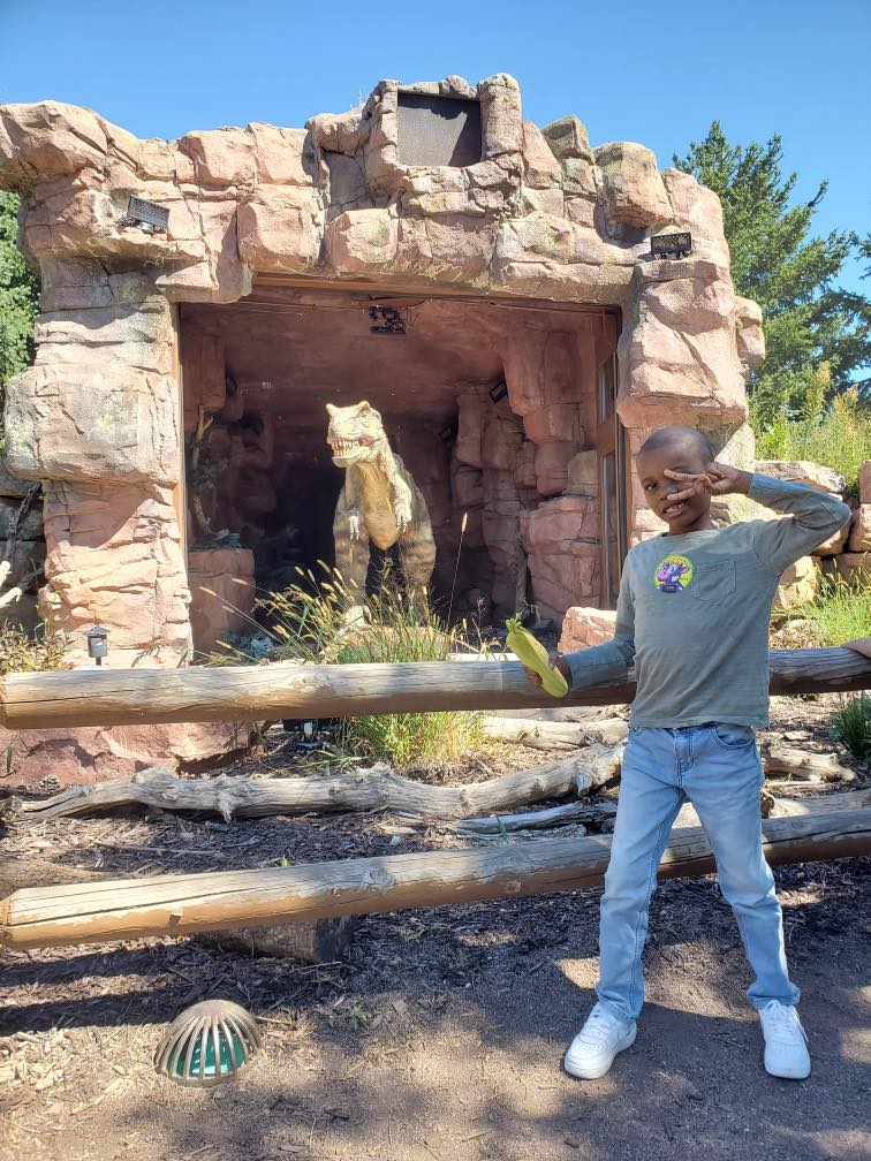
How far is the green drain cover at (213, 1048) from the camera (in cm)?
205.1
